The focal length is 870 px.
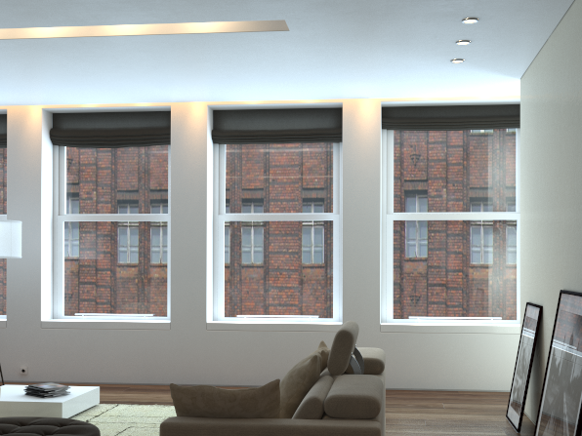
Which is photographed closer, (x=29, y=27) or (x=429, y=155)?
(x=29, y=27)

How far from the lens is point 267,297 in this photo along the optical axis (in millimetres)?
9456

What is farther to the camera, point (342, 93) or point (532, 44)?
point (342, 93)

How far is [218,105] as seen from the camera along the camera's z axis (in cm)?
933

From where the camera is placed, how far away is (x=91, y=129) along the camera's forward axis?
9.72m

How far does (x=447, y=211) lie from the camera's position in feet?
30.6

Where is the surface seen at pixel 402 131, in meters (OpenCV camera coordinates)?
(1.21, -0.94, 9.42)

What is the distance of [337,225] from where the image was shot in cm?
940

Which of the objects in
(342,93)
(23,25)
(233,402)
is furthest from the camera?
(342,93)

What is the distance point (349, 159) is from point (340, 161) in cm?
35

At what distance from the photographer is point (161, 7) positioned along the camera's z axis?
577 cm

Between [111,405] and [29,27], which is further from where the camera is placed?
[111,405]

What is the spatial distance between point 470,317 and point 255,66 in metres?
3.62

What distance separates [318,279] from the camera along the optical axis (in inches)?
370

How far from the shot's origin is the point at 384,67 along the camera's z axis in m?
7.52

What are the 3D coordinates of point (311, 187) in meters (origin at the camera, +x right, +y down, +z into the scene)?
(0.22, -0.33, 9.50)

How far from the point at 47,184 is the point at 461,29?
17.2 feet

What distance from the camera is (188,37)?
6531 mm

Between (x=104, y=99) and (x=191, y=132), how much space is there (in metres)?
0.97

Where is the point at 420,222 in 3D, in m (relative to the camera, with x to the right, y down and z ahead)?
(1.39, 0.05, 9.30)

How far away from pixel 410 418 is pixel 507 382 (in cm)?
196

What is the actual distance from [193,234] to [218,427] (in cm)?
549

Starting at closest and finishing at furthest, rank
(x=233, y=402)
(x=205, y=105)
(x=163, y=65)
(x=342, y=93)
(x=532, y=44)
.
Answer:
(x=233, y=402) → (x=532, y=44) → (x=163, y=65) → (x=342, y=93) → (x=205, y=105)
